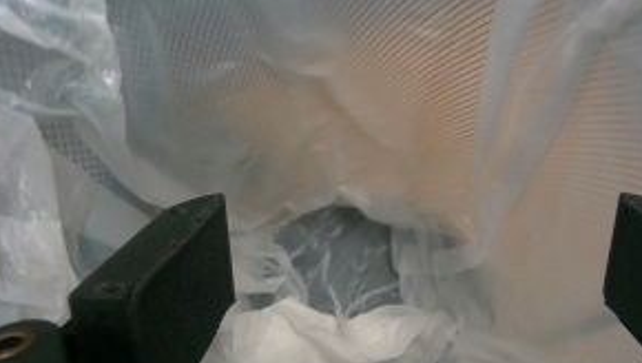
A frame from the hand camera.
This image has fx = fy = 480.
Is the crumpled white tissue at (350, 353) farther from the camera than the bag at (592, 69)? Yes.
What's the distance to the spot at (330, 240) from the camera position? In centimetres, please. I'd estimate 36.2 cm.
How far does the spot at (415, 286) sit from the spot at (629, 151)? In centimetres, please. ~20.1 cm
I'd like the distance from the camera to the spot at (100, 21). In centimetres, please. Close to 15.9 cm.
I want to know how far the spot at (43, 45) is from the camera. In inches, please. The camera is 6.0 in from the spot at (43, 45).
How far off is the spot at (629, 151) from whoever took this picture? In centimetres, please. The depth is 15.6 cm.
